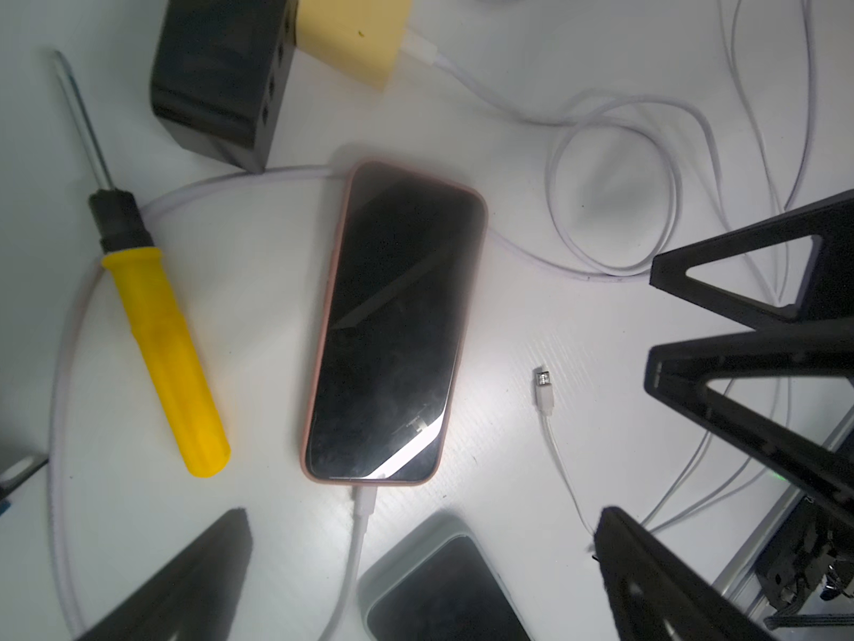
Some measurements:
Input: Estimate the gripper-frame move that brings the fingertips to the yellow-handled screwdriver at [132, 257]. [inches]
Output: left 4.3 in, then up 1.8 in, then forward 2.7 in
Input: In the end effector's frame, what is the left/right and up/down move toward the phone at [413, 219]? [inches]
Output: left 0.1 in, then up 1.9 in
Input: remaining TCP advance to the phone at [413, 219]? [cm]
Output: about 11.4 cm
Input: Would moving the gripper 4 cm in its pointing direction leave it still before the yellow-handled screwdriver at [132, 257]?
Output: yes
